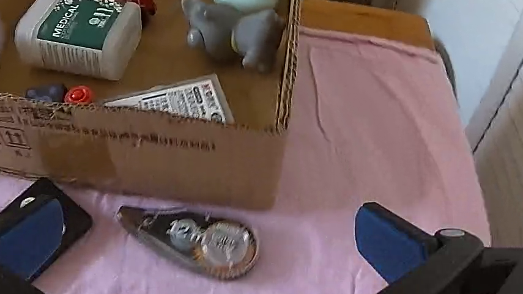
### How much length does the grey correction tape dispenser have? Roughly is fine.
81 millimetres

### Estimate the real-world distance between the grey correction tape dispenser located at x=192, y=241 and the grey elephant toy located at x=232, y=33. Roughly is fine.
149 millimetres

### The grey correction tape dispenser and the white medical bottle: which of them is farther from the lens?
The white medical bottle

